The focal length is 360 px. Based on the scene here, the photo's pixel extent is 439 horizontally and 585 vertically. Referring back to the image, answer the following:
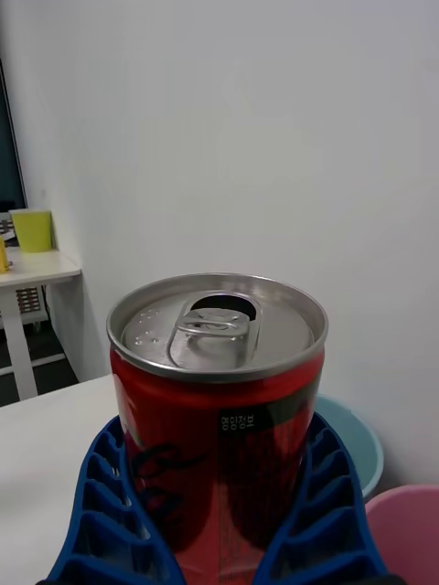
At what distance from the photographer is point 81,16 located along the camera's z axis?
0.89 metres

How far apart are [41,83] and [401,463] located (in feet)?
5.99

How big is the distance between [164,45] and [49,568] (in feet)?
2.50

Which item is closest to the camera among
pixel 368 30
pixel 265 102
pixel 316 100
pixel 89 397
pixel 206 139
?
pixel 368 30

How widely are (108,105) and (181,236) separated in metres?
0.45

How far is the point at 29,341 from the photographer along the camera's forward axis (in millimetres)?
3008

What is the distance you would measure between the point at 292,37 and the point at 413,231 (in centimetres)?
23.0

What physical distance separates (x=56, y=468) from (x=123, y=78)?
2.498 feet

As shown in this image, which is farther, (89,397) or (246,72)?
(89,397)

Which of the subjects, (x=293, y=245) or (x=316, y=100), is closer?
(x=316, y=100)

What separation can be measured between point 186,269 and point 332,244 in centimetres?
34.5

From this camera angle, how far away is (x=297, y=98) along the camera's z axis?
0.36m

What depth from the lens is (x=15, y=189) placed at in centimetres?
315.7

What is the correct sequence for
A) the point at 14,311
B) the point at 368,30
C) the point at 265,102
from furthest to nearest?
1. the point at 14,311
2. the point at 265,102
3. the point at 368,30

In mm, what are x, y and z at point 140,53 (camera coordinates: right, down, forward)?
(-138, -444, 651)

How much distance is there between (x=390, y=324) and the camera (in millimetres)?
320

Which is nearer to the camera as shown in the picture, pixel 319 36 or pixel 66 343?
pixel 319 36

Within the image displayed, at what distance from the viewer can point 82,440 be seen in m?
0.66

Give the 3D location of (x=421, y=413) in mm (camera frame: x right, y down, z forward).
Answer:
(179, 103, 310)

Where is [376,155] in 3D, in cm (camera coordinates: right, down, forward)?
(13.5, -11.8, 30.0)

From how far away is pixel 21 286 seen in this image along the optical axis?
4.706ft

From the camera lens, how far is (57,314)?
256.0 cm

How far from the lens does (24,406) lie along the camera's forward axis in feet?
2.52
